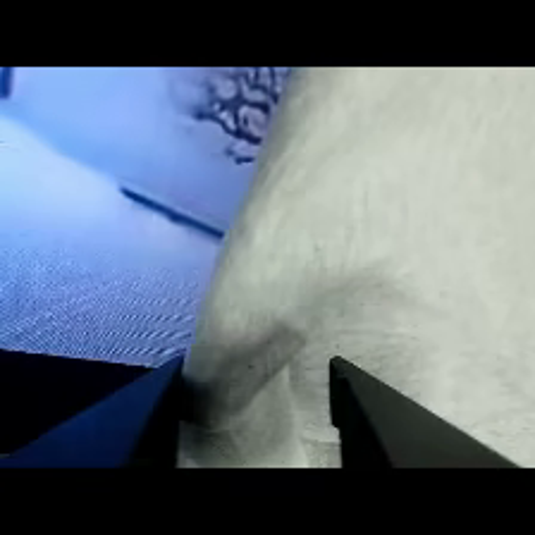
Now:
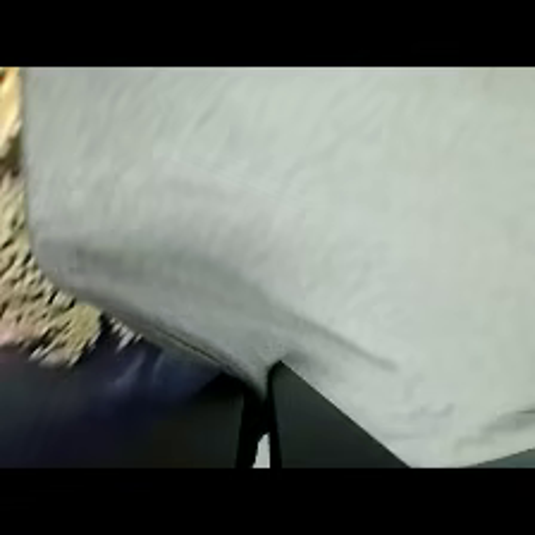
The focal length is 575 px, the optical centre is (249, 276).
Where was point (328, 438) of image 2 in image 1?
on the gripper
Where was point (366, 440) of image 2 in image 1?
on the gripper
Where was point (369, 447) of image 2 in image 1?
on the gripper
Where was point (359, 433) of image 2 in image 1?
on the gripper
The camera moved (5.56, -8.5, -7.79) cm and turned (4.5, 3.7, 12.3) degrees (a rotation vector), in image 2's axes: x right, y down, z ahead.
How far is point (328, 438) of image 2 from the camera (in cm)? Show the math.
Same point in image 1: it moves with the camera, so can't triangulate
Depth by eye ~ 11.3 cm
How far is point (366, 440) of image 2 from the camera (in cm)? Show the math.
Same point in image 1: it moves with the camera, so can't triangulate
Depth by eye ~ 11.5 cm
